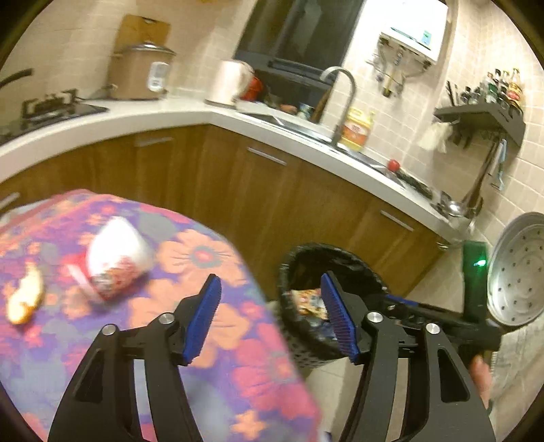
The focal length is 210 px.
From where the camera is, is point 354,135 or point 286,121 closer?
point 354,135

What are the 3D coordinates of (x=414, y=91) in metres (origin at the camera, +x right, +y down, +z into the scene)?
(0.784, -0.737, 0.775)

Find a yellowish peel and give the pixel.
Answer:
(23, 303)

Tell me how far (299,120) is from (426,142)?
0.713m

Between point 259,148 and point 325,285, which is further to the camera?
point 259,148

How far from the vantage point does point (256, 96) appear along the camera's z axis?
114.5cm

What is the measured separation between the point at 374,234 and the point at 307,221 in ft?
0.807

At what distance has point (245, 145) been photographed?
2.261 ft

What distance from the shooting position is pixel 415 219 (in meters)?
0.577

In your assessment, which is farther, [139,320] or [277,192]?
[277,192]

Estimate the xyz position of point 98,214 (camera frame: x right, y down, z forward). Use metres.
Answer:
(-0.268, -0.017, 0.240)

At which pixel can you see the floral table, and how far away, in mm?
(217, 340), 179 mm

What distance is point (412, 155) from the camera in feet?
2.766

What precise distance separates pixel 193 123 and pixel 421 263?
97.3cm

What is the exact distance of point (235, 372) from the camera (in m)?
0.158

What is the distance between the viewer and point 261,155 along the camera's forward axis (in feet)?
2.234

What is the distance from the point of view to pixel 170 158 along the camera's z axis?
2.041 feet

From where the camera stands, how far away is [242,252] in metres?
0.921

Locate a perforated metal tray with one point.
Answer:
(516, 268)

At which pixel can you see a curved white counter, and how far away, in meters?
(237, 119), 0.647 meters

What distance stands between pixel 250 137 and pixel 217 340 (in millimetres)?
634
